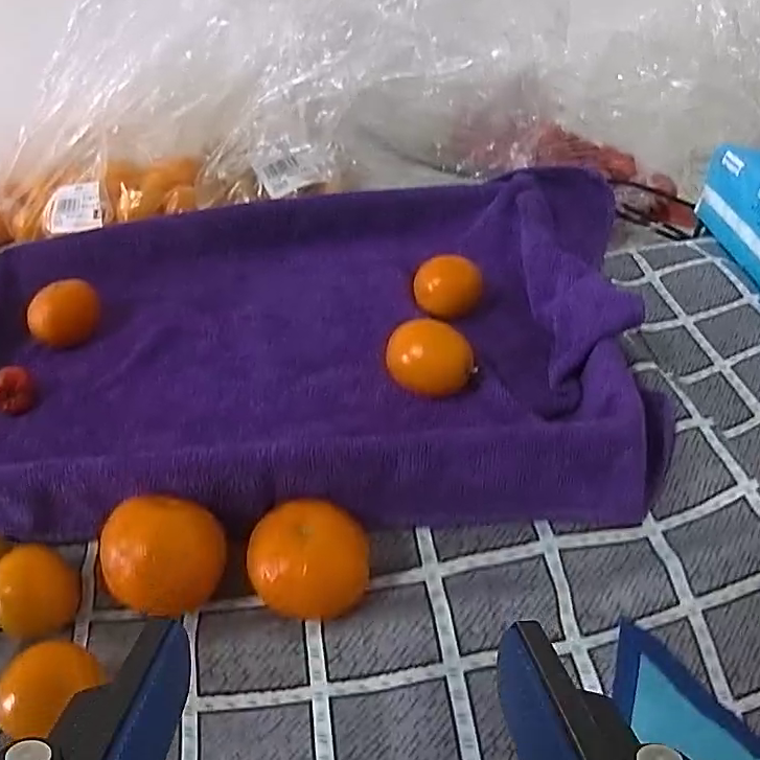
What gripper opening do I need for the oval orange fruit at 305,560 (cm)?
about 3.9 cm
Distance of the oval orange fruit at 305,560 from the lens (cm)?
about 19.7 cm
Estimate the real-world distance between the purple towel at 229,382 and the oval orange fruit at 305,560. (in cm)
about 12.4 cm
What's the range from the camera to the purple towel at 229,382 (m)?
about 0.292 m
